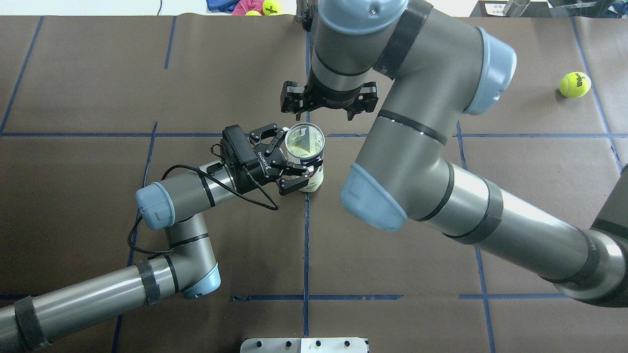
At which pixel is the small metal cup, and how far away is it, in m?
(512, 8), 1.076 m
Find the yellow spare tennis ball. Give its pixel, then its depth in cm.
(270, 7), 112.4 cm
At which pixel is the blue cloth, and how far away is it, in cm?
(223, 6), 117.3 cm
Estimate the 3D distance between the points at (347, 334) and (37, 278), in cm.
69.4
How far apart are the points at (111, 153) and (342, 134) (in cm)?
59.2
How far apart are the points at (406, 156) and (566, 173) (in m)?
0.76
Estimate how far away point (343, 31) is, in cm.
32.5
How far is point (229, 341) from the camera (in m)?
0.72
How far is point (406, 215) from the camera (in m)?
0.35
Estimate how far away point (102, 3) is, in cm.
119.6
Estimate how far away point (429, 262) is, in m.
0.79
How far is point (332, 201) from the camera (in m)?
0.83
